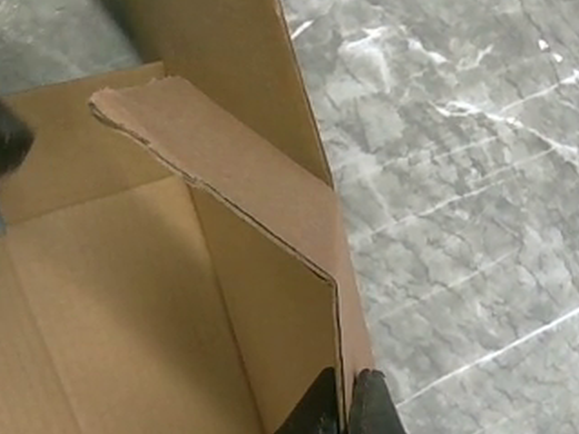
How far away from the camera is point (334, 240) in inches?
5.41

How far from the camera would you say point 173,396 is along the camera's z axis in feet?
0.815

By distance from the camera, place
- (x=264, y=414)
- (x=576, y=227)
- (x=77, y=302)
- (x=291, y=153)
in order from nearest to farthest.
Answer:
(x=291, y=153) < (x=77, y=302) < (x=264, y=414) < (x=576, y=227)

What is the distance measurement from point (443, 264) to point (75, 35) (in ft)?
0.528

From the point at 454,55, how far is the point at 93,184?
5.83 inches

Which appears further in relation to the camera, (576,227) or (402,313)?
(576,227)

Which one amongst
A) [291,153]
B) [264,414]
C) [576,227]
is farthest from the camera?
[576,227]

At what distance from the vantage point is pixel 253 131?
161 millimetres

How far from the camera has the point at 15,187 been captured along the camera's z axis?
224 millimetres

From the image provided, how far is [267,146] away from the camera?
0.161 meters

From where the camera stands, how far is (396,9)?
0.902 feet

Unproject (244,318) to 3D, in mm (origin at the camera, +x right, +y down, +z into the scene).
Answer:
(-15, 34, 242)

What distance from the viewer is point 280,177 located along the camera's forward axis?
0.484ft

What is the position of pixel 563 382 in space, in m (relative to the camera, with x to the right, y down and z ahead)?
(0.134, 0.080, 0.331)

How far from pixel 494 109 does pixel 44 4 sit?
173 mm

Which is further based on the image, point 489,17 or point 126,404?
point 489,17

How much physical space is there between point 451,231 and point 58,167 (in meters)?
0.153

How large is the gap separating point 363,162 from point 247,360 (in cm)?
8.6

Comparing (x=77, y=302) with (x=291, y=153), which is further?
(x=77, y=302)

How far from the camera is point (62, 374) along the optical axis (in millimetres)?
233

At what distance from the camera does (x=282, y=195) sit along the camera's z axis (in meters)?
0.139

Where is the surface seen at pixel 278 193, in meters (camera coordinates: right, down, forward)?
(-0.002, -0.004, 0.140)

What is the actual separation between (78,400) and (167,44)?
0.379 ft
